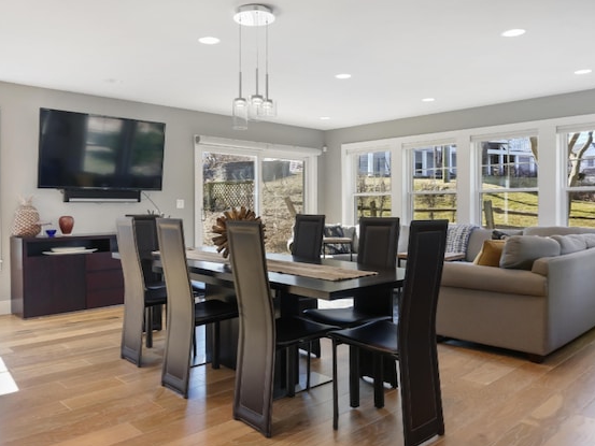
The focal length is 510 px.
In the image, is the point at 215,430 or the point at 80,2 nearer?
the point at 215,430

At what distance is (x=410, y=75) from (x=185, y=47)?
225 cm

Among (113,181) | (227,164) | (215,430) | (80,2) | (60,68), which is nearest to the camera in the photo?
(215,430)

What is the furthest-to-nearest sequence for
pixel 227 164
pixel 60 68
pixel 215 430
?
1. pixel 227 164
2. pixel 60 68
3. pixel 215 430

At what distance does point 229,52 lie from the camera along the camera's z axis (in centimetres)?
425

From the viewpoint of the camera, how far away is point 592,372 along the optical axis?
11.0 ft

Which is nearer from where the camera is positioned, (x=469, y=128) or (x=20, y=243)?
(x=20, y=243)

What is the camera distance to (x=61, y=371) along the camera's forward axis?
3392 millimetres

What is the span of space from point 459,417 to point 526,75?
379cm

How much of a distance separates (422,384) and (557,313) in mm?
1834

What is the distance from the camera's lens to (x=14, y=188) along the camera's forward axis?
17.2 ft

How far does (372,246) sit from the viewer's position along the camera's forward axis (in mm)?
3415

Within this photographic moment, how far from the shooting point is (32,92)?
5332mm

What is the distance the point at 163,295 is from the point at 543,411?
2512mm

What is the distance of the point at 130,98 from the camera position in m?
5.93

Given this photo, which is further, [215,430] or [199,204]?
[199,204]

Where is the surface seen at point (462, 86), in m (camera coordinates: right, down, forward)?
(1.78, -1.48, 5.56)

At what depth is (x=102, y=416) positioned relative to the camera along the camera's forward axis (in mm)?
2652

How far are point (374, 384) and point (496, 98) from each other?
182 inches

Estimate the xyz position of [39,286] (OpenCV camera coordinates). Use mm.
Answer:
(-2574, 633, 5050)

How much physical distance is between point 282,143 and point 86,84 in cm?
323

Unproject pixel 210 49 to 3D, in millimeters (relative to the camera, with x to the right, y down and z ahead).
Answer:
(-717, -1424, 4189)

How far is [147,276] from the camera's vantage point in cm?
431
